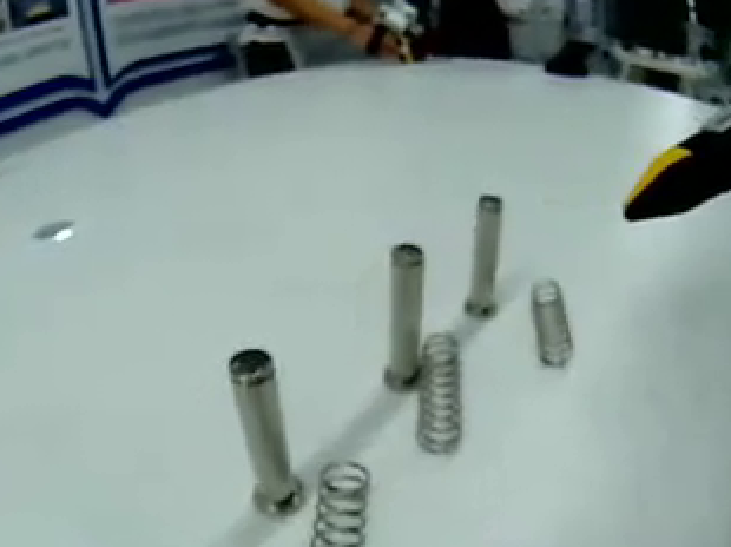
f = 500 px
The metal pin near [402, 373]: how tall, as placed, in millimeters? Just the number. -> 57
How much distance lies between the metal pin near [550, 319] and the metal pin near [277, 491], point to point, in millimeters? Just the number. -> 146
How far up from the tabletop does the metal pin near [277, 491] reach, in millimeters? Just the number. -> 57
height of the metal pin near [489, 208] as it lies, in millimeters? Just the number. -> 56
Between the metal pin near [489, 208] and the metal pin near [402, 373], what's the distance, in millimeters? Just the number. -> 81
